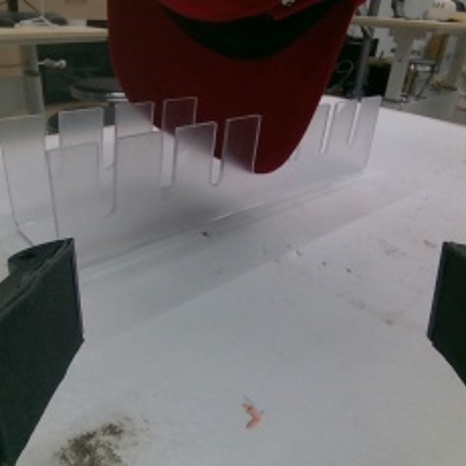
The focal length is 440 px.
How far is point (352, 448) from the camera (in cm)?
15.2
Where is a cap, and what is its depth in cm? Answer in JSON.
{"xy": [228, 69], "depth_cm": 27.6}
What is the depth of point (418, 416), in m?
0.165
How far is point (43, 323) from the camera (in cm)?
7.9
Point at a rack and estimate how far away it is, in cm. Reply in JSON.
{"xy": [128, 172], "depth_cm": 23.2}
